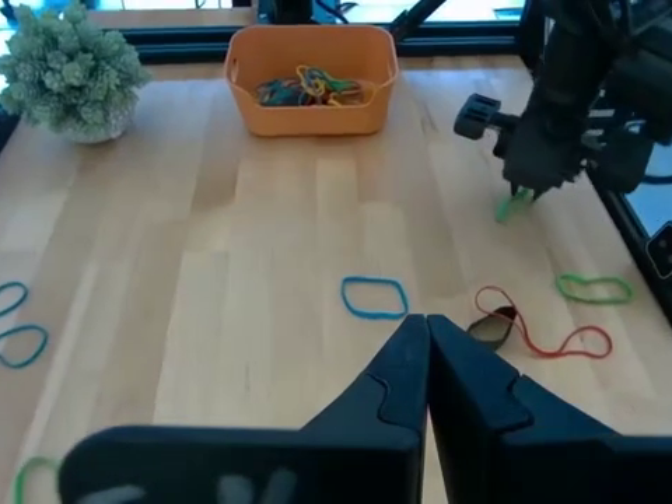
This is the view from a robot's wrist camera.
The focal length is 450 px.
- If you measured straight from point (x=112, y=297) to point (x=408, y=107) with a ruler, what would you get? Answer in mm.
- That's roughly 432 mm.
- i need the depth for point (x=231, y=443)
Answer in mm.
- 35 mm, roughly.
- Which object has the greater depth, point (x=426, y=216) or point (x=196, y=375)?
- point (x=426, y=216)
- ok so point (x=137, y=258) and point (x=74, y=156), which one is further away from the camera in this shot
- Point (x=74, y=156).
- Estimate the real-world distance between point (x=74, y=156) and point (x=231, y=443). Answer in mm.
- approx 632 mm
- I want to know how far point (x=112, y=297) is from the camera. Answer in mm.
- That's 445 mm.
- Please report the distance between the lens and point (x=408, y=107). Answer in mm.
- Roughly 621 mm from the viewpoint.
